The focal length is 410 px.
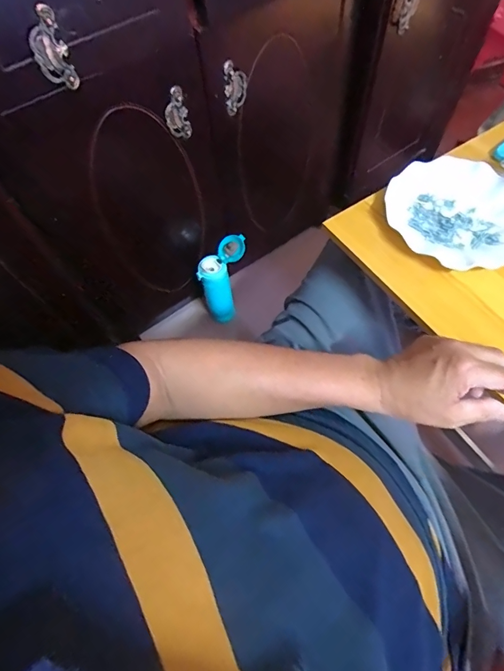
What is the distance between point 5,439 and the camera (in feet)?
0.680

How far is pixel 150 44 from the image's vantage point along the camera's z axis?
1.740 feet

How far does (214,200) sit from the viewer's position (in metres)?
0.876

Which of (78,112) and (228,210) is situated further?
(228,210)

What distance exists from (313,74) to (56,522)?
0.845 metres

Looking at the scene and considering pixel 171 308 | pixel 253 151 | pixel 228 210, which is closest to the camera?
pixel 253 151

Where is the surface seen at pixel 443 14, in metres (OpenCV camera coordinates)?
(0.408, -0.687, 0.806)

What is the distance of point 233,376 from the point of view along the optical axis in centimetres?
38.8

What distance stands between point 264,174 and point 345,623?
0.839 meters

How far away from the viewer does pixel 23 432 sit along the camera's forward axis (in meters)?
0.215

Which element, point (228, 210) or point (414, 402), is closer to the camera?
point (414, 402)

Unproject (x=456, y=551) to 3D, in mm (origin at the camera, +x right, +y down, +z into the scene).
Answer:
(201, 210, 422)

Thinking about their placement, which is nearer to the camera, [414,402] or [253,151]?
[414,402]

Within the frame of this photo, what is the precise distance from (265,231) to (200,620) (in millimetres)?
934

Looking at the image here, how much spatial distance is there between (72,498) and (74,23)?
51.3 cm

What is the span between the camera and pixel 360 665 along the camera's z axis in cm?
24.9

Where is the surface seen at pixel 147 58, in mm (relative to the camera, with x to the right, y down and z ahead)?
(-151, -400, 547)

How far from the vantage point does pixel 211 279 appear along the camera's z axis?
2.873 feet

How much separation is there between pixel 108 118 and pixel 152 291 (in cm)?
48.9

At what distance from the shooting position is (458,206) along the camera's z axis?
1.768 feet

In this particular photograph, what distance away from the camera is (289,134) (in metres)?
0.846

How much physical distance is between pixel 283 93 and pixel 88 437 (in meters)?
0.757

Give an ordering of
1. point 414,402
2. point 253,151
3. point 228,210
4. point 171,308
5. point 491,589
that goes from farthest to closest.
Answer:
1. point 171,308
2. point 228,210
3. point 253,151
4. point 491,589
5. point 414,402
